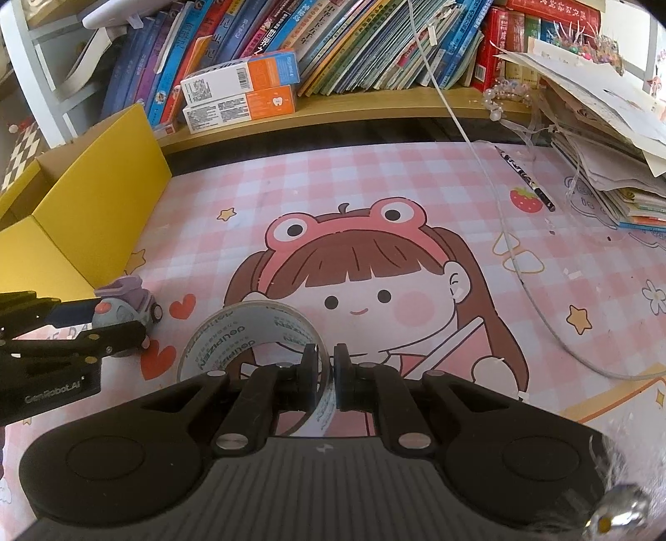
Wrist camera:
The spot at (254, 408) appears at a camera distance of 6.8 centimeters.
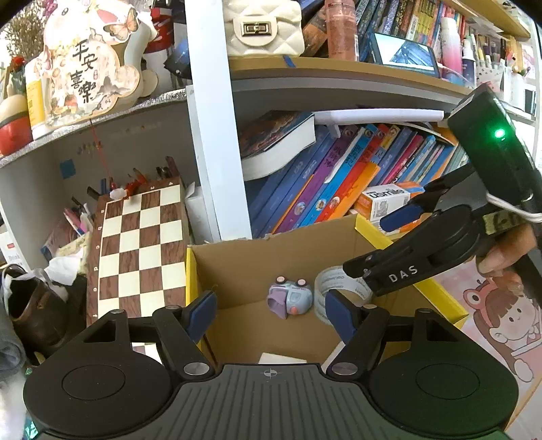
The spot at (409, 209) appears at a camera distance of 21.3 centimeters.
